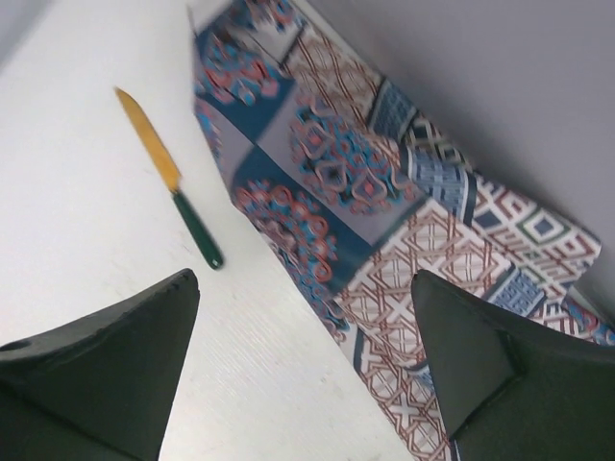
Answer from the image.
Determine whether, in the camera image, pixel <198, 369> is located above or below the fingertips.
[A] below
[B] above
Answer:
A
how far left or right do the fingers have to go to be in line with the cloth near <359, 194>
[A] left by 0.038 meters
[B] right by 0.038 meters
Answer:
B
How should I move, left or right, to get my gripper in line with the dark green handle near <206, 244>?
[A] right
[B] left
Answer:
B
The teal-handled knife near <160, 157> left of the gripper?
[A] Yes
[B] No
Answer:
A
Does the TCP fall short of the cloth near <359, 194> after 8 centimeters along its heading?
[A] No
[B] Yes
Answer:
B
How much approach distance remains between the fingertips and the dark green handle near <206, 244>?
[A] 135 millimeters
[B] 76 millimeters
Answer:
A
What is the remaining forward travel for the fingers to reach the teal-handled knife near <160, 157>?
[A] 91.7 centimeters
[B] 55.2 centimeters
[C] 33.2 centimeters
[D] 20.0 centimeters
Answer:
D
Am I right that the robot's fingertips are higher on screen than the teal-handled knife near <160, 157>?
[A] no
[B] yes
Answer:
A
